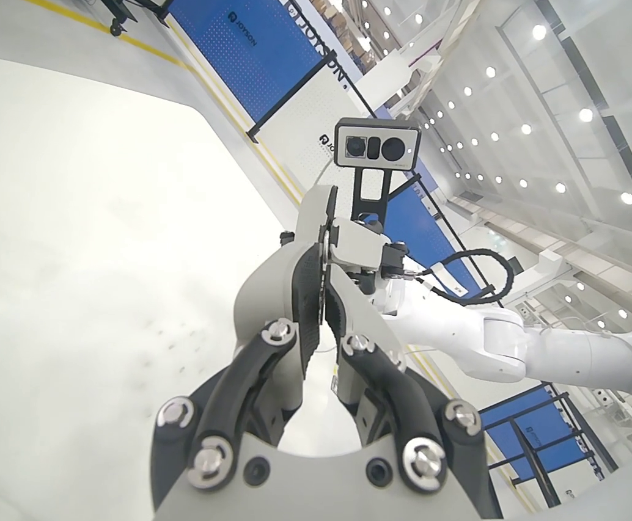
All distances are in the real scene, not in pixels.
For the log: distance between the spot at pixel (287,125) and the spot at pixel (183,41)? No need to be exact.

53 in

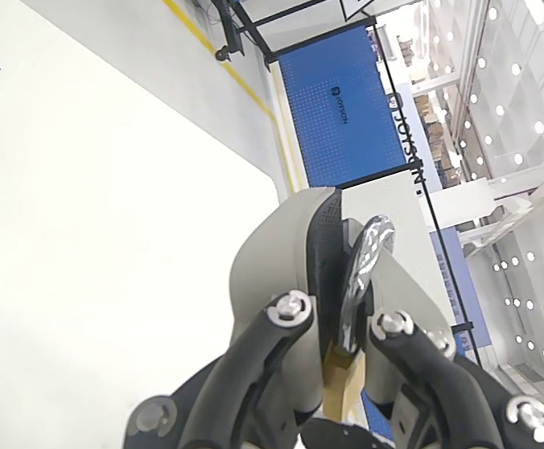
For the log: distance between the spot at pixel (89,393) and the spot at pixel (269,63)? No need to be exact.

150 in

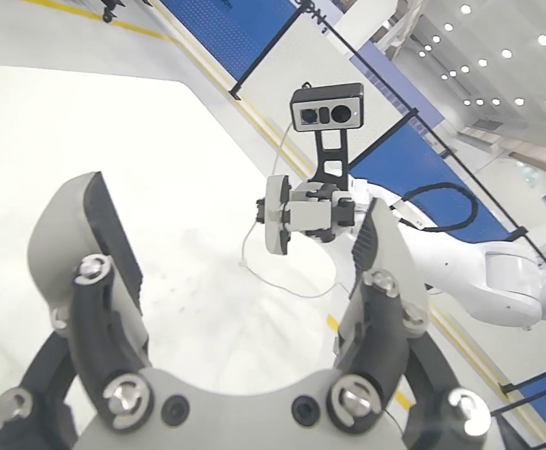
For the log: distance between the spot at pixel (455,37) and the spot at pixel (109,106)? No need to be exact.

267 in

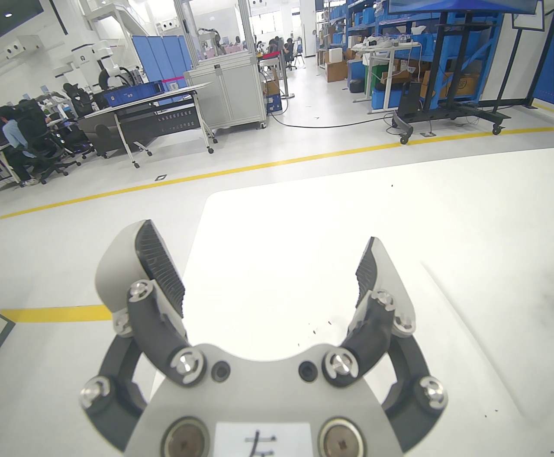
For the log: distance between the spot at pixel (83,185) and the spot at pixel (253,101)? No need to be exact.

103 in

